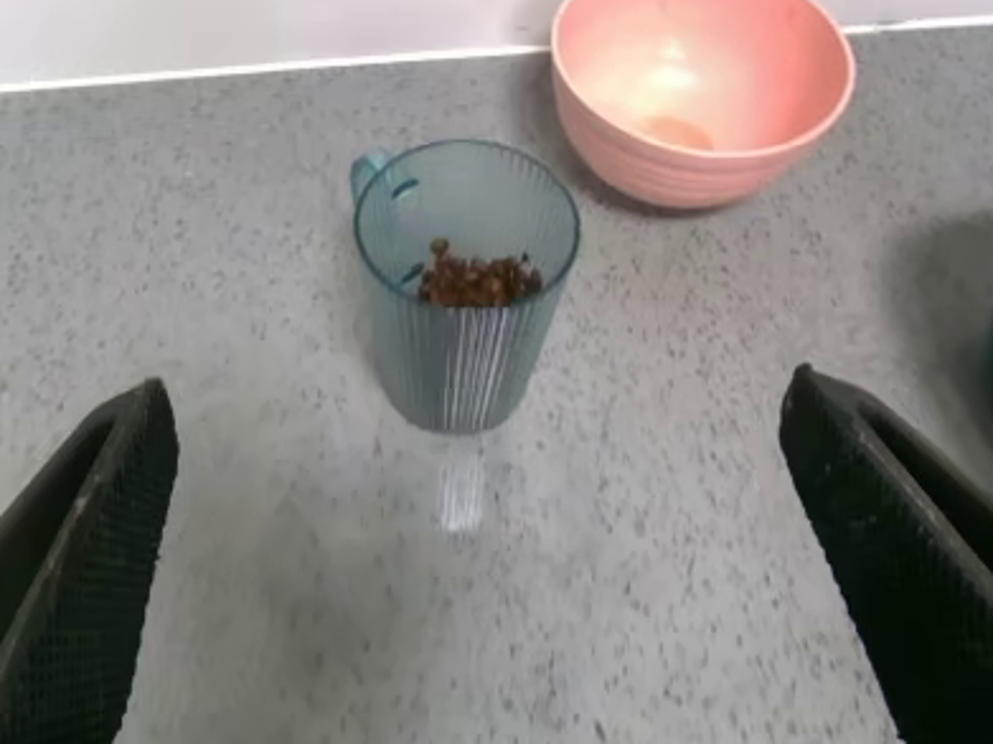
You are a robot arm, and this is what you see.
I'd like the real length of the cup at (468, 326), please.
About 127 mm
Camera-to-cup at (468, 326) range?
About 295 mm
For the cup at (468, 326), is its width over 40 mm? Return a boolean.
True
